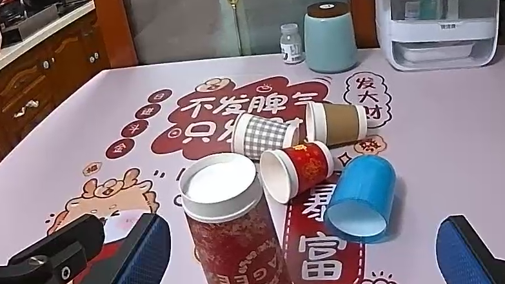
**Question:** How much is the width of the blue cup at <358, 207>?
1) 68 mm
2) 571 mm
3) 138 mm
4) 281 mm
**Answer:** 1) 68 mm

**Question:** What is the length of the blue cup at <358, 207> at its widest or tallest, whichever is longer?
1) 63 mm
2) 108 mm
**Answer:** 2) 108 mm

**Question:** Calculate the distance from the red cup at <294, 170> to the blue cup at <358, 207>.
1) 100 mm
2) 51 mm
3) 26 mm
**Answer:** 1) 100 mm

